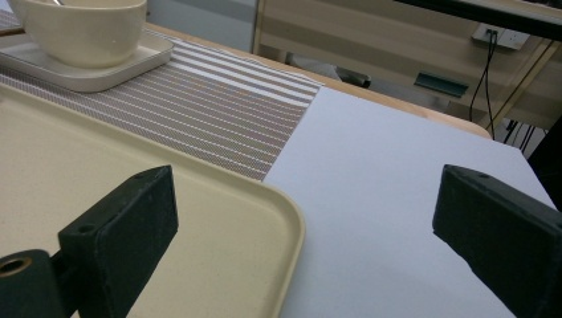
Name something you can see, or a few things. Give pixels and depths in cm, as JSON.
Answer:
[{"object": "matt plastic tray", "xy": [227, 229], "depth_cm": 17.5}]

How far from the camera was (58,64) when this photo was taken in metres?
0.297

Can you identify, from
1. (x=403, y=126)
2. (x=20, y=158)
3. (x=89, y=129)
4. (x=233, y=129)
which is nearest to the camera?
(x=20, y=158)

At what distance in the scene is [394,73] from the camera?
1312 millimetres

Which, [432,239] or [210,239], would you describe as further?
[432,239]

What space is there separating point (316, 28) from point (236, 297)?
1.369 m

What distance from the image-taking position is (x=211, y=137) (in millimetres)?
250

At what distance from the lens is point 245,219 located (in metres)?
0.183

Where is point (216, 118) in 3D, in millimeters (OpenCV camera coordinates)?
(-61, -38, 274)

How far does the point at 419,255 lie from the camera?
18.9 cm

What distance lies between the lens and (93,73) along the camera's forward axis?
0.293 m

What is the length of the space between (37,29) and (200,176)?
21.5 centimetres

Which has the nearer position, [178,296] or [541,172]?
[178,296]

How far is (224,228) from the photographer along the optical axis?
0.175m

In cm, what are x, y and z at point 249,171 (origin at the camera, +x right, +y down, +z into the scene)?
(-2.4, 1.0, 22.4)

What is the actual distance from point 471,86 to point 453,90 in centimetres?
6.4

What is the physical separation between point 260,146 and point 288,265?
0.399ft

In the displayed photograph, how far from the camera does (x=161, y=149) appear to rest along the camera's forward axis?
206mm
